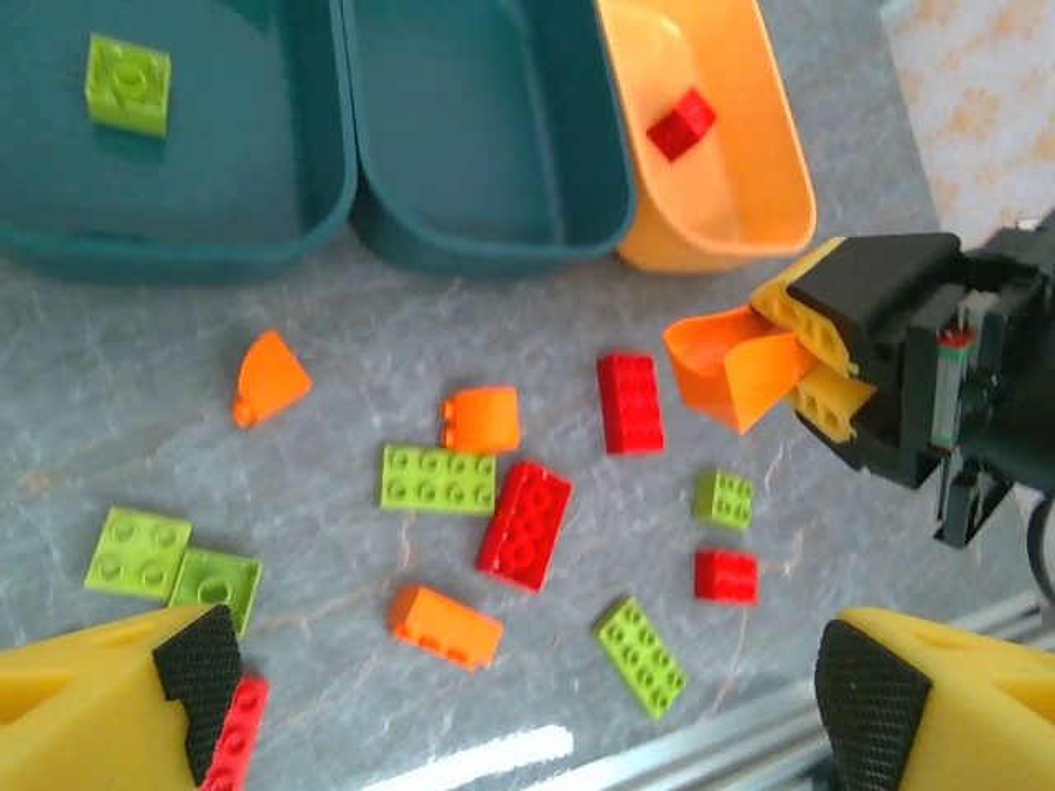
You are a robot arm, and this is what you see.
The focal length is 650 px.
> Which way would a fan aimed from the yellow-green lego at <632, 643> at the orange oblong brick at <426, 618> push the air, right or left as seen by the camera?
Left.
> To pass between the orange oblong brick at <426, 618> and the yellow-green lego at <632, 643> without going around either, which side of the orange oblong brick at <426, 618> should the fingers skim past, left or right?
Right.
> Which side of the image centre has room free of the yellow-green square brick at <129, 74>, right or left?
Right.
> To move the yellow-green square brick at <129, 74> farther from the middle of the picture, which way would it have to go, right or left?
Left.
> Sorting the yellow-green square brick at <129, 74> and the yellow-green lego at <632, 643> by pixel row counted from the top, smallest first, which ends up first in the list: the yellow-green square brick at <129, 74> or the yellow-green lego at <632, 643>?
The yellow-green square brick.
